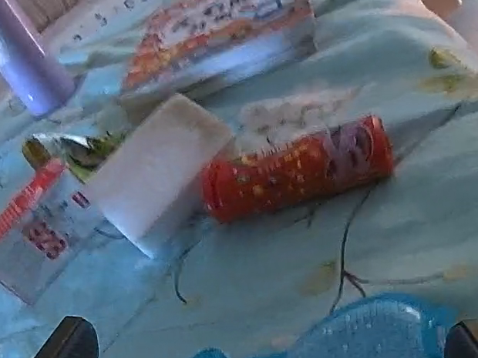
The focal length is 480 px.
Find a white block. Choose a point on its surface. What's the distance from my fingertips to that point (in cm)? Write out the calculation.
Where the fingertips would meet: at (270, 322), depth ~ 12.9 cm
White block: at (148, 189), depth ~ 23.6 cm
Ahead = object depth - fingertip depth = 23.6 - 12.9 = 10.7 cm
Right of the fingertips ~ -6.1 cm
Down from the fingertips ~ -3.8 cm
Straight-line distance = sqrt(ahead**2 + right**2 + down**2) = sqrt(10.7**2 + (-6.1)**2 + (-3.8)**2) = 12.9 cm
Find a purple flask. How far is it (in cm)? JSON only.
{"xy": [7, 36], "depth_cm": 43.4}
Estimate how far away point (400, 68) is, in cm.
26.2
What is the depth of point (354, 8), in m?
0.332
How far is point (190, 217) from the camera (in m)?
0.248
